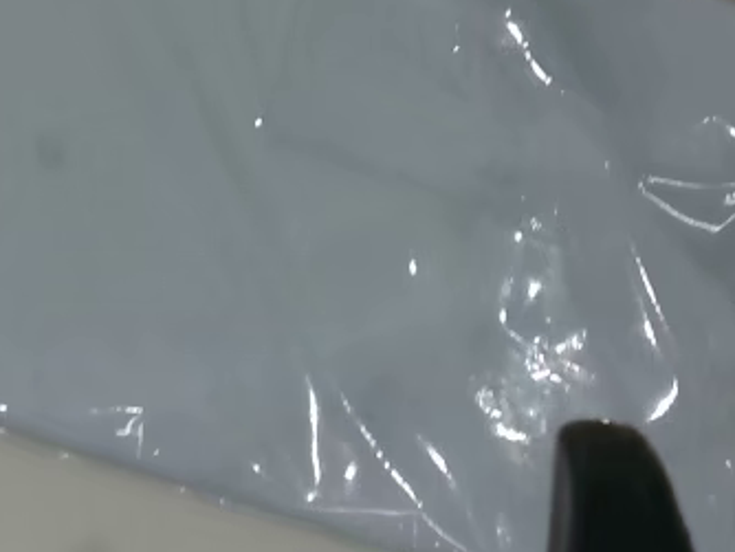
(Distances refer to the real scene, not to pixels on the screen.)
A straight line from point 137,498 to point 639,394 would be 158 mm long.
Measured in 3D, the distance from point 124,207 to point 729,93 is 202 mm.
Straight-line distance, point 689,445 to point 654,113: 108 mm.
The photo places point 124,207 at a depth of 404 mm.
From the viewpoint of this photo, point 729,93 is 449 mm away.
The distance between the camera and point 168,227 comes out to 407 mm.
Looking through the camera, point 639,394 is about 429 mm away.
